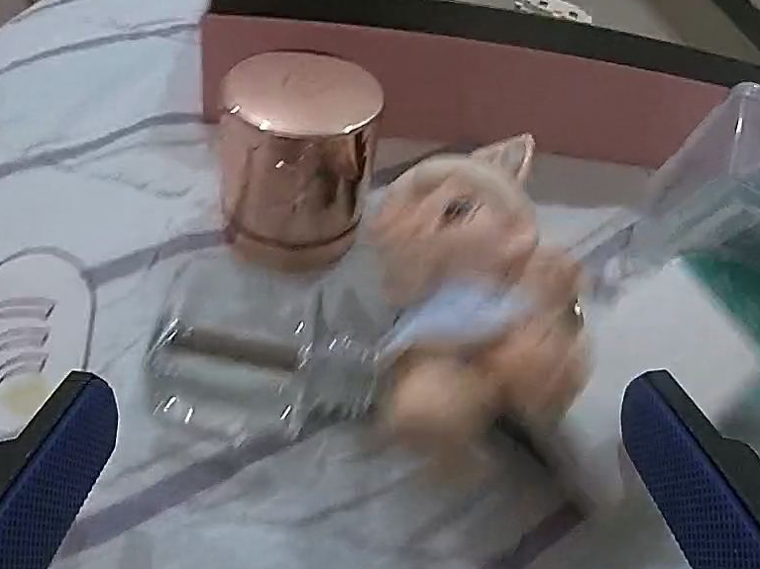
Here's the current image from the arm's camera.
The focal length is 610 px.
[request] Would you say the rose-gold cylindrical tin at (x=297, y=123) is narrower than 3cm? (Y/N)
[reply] N.
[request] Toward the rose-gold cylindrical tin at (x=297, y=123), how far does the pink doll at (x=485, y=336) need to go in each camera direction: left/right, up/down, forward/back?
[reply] 4.0cm to the left, 4.6cm up, 3.7cm forward.
